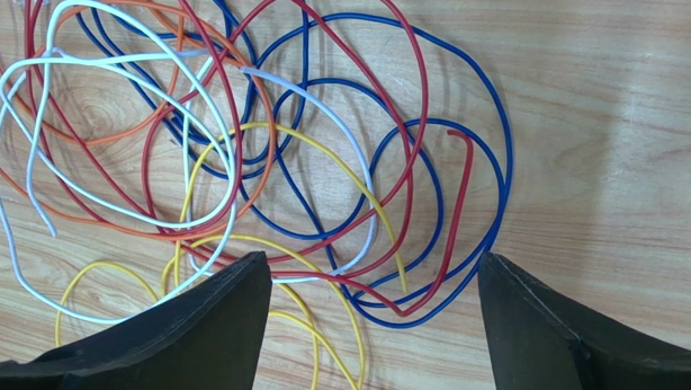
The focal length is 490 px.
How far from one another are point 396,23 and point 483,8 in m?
0.028

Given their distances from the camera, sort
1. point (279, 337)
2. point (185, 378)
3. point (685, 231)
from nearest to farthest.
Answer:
point (185, 378), point (685, 231), point (279, 337)

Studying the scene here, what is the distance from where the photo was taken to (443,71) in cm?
16.1

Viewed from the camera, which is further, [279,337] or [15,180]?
[15,180]

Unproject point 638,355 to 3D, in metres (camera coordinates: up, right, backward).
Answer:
(-0.023, 0.042, -0.066)

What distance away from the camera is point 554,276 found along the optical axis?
166mm

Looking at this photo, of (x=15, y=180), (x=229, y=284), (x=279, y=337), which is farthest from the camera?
(x=15, y=180)

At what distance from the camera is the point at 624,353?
0.221 ft

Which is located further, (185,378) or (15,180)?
(15,180)

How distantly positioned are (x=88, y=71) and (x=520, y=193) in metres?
0.182

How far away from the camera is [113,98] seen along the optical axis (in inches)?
8.29

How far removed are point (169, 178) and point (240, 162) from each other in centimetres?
5.0

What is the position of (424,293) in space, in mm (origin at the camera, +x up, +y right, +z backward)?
(-38, 31, -184)

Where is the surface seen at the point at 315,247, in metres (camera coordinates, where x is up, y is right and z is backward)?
(-0.021, -0.011, -0.192)

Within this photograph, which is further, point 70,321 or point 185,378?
point 70,321

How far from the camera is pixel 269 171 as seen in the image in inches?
7.12

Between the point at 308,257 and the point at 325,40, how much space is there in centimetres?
8.5

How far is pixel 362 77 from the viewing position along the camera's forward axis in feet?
0.560

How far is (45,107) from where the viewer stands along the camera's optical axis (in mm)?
226

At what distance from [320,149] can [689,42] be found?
11.6cm

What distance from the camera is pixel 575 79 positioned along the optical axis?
0.147m

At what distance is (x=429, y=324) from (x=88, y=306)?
0.176 m

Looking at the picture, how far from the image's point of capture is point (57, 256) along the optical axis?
250 mm
